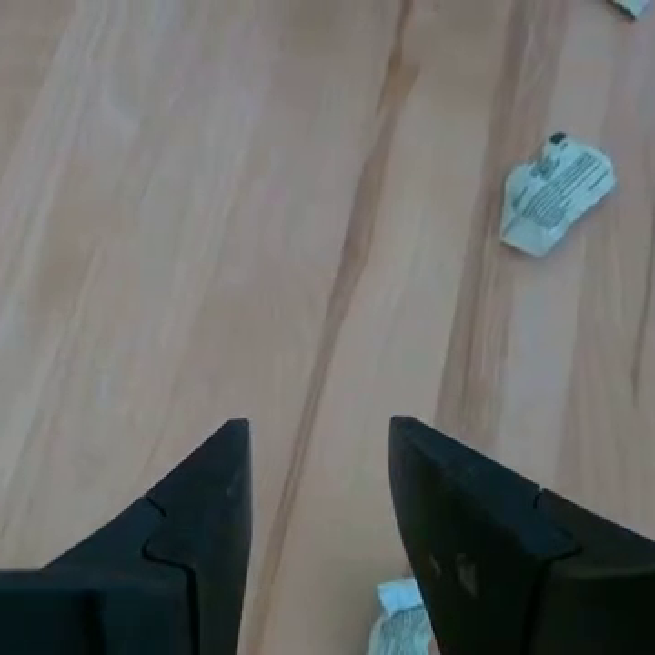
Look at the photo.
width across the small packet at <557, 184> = 3.1 centimeters
